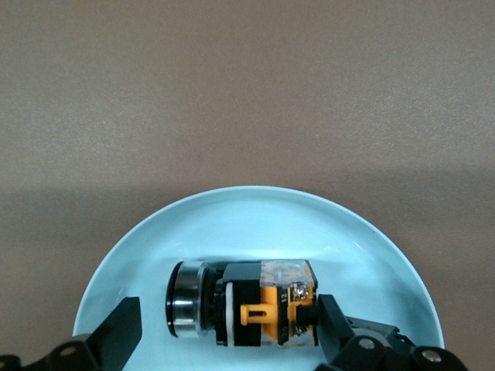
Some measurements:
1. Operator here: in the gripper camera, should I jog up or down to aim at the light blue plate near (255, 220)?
Up.
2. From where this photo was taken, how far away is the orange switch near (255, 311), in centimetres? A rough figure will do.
The depth is 13 centimeters.
